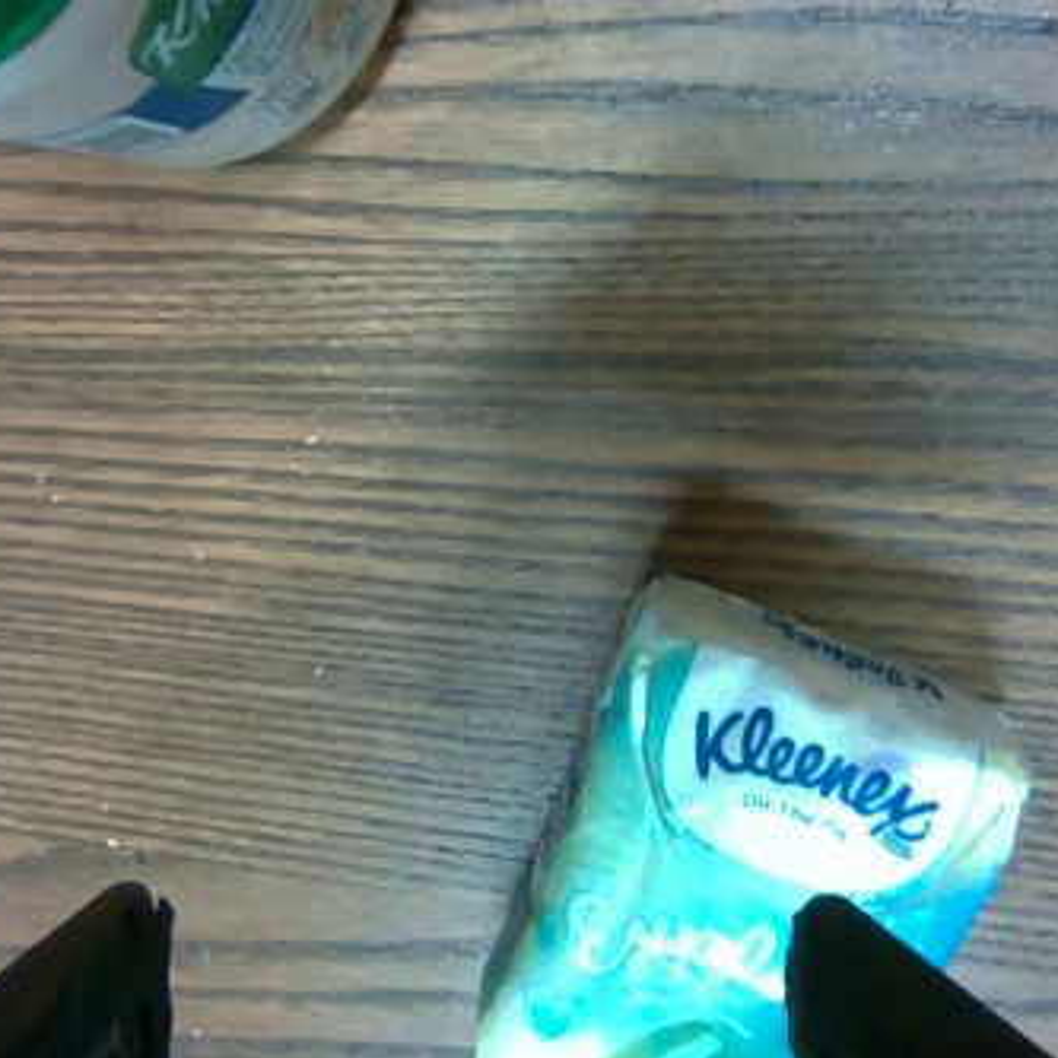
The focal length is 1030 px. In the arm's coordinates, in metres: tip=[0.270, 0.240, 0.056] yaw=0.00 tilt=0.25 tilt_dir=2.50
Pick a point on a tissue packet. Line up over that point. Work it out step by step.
Tissue packet: at (792, 773)
Going straight down, the gripper lands at: (567, 758)
Error right in the image ≈ 0.028 m
Error up in the image ≈ 0.003 m
Image right, in the arm's axes = (cos(yaw), sin(yaw)) = (cos(0.00), sin(0.00)) = (1.000, 0.000)
Image up, in the arm's axes = (-sin(yaw), cos(yaw)) = (0.000, 1.000)
Move = error right × image right + error up × image up = 0.028 × (1.000, 0.000) + 0.003 × (0.000, 1.000) = (0.028, 0.003) m
Goal = tip + move = (0.270, 0.240) + (0.028, 0.003) = (0.298, 0.243) m
Distance to move = √(0.028² + 0.003²) = 0.028 m
Already lined up (within 0.02 m)? 0.028 ≥ 0.02, so no
